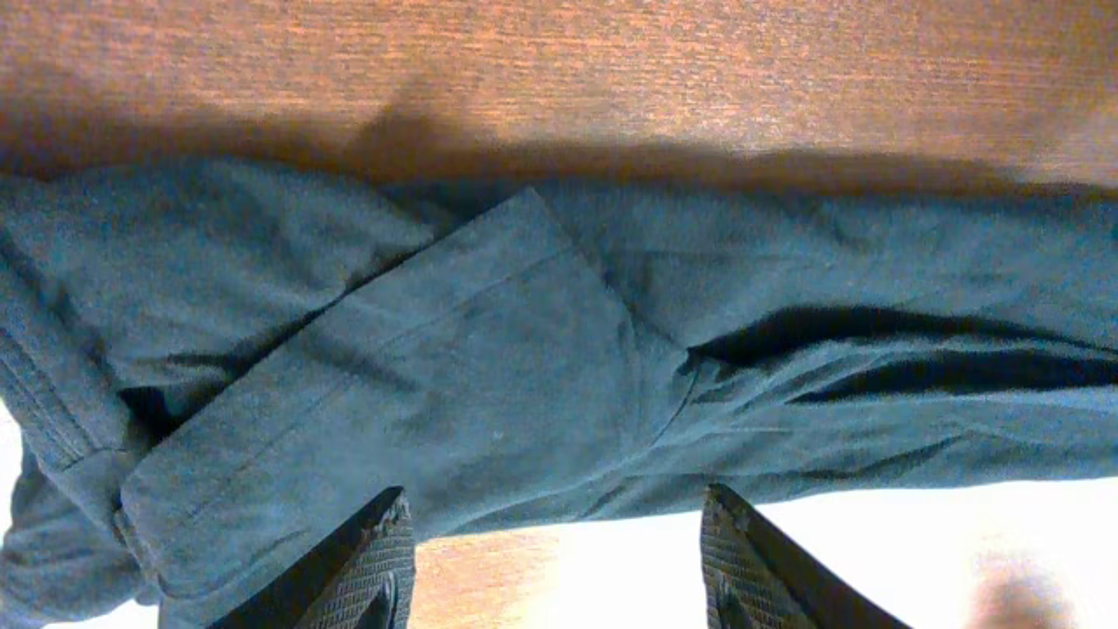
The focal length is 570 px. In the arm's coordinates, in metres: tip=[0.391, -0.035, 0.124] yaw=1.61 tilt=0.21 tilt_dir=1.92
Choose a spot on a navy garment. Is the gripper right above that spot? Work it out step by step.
Navy garment: pixel (552, 350)
Where the gripper would land: (498, 305)
Offset right in the image ~ 0.017 m
Offset up in the image ~ -0.017 m
Image right, in the arm's axes = (cos(yaw), sin(yaw)) = (cos(1.61), sin(1.61)) = (-0.039, 0.999)
Image up, in the arm's axes = (-sin(yaw), cos(yaw)) = (-0.999, -0.039)
Move = offset right * image right + offset up * image up = 0.017 * (-0.039, 0.999) + (-0.017) * (-0.999, -0.039) = (0.016, 0.018) m
Goal = tip + move = (0.391, -0.035) + (0.016, 0.018) = (0.407, -0.017) m
Length of the move = sqrt(0.016**2 + 0.018**2) = 0.024 m
Lined up (within 0.02 m)? 0.024 >= 0.02, so no
